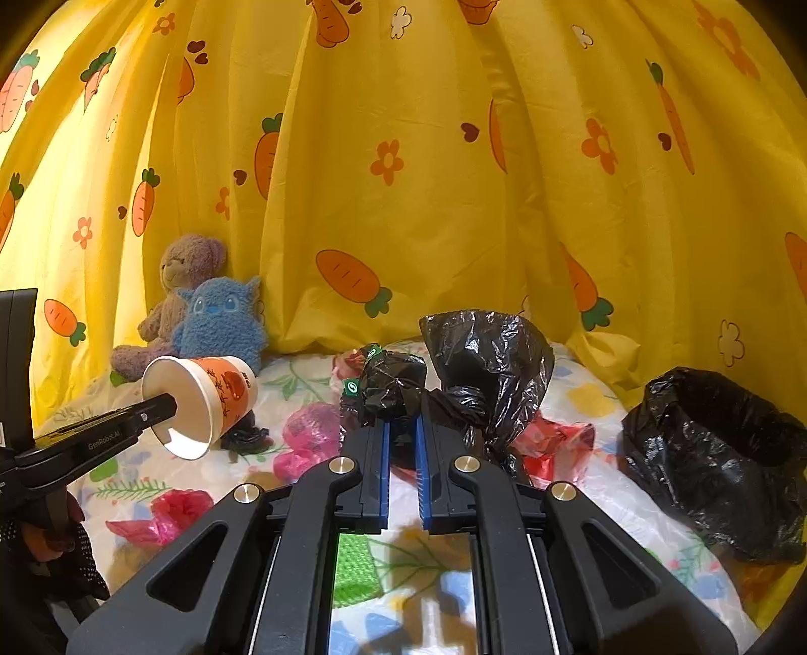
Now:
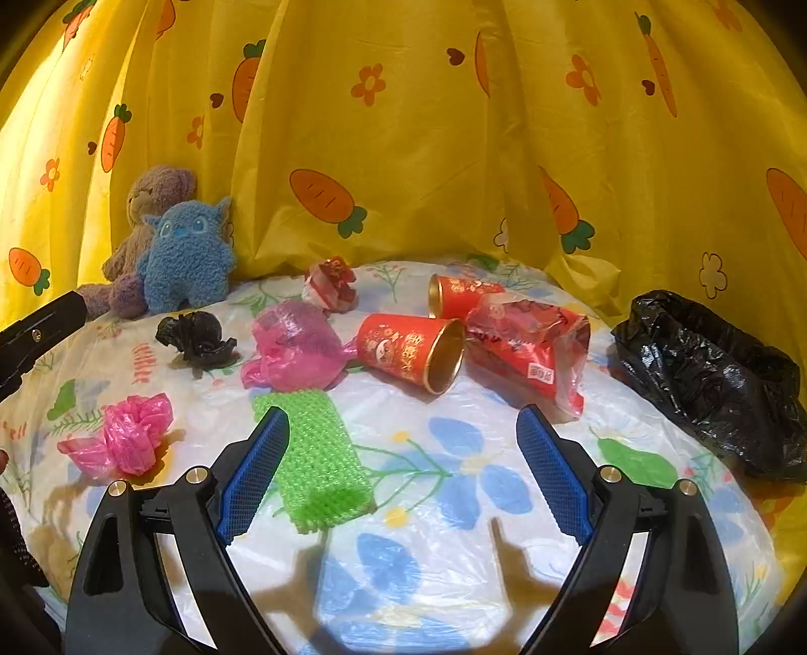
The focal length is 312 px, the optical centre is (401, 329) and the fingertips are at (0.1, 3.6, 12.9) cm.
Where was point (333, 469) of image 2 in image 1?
[348, 568]
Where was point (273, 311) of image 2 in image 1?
[301, 417]
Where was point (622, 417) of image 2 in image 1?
[619, 512]
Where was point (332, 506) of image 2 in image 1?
[346, 593]
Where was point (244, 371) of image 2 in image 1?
[276, 461]
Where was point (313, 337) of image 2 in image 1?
[337, 444]
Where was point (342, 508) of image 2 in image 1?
[355, 594]
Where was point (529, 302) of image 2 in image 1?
[535, 413]
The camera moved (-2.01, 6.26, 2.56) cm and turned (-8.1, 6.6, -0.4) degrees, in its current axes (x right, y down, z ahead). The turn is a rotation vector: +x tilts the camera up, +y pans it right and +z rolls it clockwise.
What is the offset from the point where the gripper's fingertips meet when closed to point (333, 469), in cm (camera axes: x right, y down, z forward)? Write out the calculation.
In image 1: (348, 568)
Lens distortion: too large to triangulate
Depth: about 15.5 cm
Right of the camera: about -3.7 cm
Down from the camera: about 7.6 cm
Offset = (right, down, depth) - fingertips = (-3.7, 7.6, 15.5) - (0.1, 3.6, 12.9) = (-3.8, 4.0, 2.6) cm
Between the fingers? no
